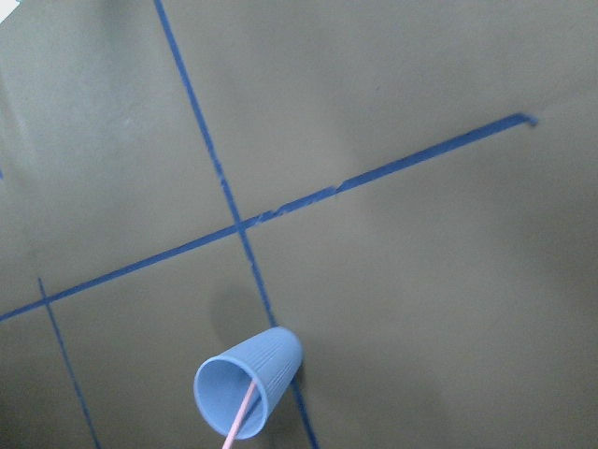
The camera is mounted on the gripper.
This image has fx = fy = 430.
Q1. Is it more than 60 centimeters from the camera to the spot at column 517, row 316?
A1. No.

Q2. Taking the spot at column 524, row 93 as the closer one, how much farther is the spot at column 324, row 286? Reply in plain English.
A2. Looks like 11.0 centimeters.

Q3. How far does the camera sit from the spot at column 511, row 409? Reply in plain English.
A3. The camera is 40.5 centimeters from the spot at column 511, row 409.

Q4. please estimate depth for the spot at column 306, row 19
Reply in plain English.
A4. Depth: 42.9 centimeters.

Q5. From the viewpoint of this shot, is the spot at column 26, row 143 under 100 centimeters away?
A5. Yes.

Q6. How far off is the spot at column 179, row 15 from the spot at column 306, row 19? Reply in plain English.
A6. Somewhere around 16.1 centimeters.

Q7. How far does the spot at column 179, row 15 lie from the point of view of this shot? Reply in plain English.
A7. That's 49.2 centimeters.

